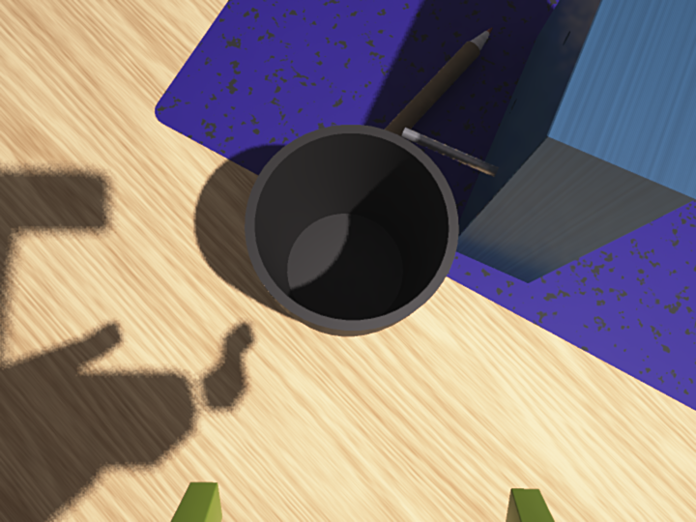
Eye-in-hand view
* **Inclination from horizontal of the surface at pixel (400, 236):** 83 deg
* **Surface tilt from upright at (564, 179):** 0 deg
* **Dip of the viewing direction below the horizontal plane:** 77 deg
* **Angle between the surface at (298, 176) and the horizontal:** 88 deg
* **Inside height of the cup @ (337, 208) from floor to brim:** 10.0 cm
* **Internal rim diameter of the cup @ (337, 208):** 8.5 cm
